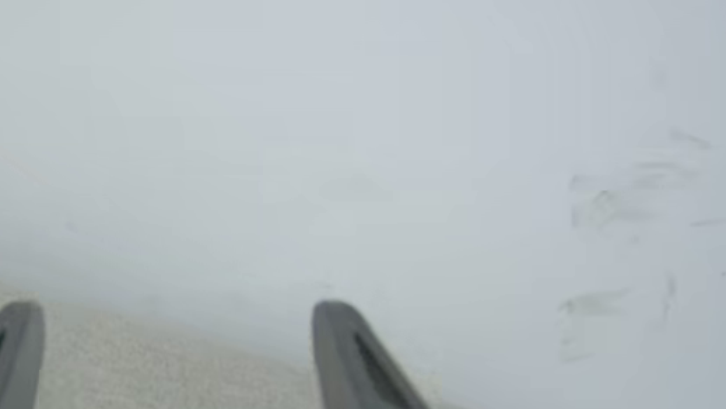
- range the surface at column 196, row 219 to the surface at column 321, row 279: 4.6 in
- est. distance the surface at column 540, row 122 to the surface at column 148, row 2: 11.8 in
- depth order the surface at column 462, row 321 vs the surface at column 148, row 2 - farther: the surface at column 462, row 321
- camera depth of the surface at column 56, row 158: 20.9 in
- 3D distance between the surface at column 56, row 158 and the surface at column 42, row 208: 1.9 in
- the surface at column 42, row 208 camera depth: 21.5 in
